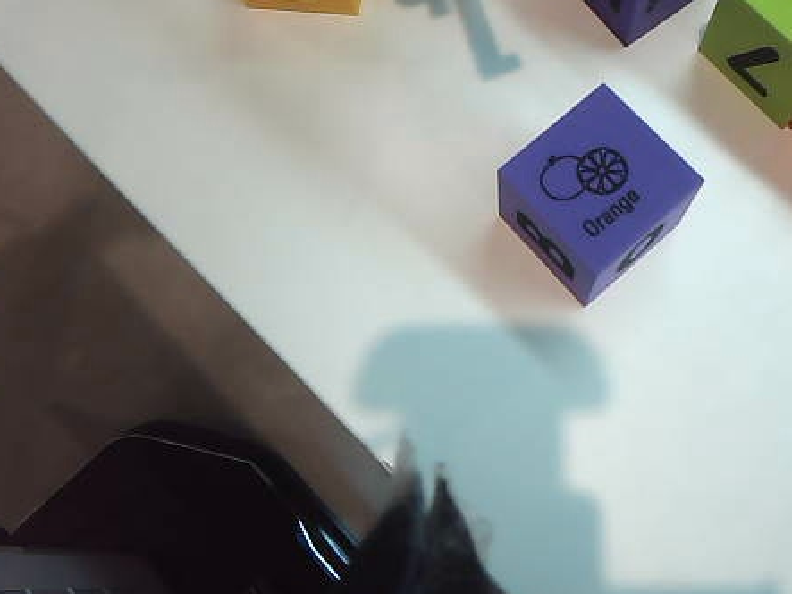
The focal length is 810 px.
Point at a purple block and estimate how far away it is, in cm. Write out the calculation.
Location: (596, 188)
Opposite edges: (532, 248), (655, 133)
Apparent size = sqrt((655 - 532)^2 + (248 - 133)^2) = 168 px
True size: about 6.4 cm
Depth = focal length * true size / apparent size = 810 * 6.4 / 168 = 30.9 cm
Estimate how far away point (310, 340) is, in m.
0.32
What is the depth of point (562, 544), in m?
0.29
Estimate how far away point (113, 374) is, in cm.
105.2
